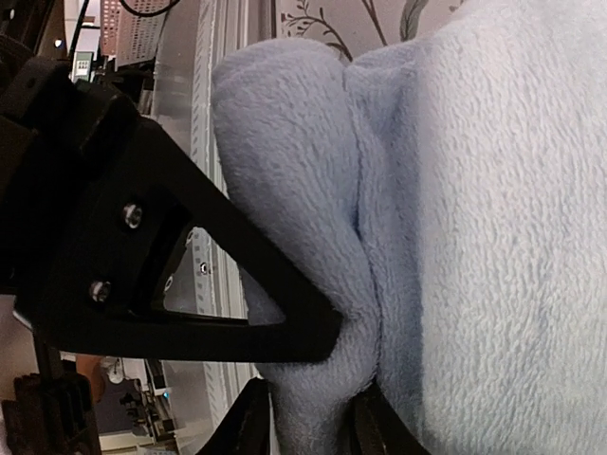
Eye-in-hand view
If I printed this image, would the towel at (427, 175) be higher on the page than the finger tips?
yes

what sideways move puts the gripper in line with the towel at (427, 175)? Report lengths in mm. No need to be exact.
right 29 millimeters

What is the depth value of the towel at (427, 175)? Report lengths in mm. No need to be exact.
76 millimeters

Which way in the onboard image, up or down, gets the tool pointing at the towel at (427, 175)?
up

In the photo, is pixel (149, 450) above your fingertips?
no

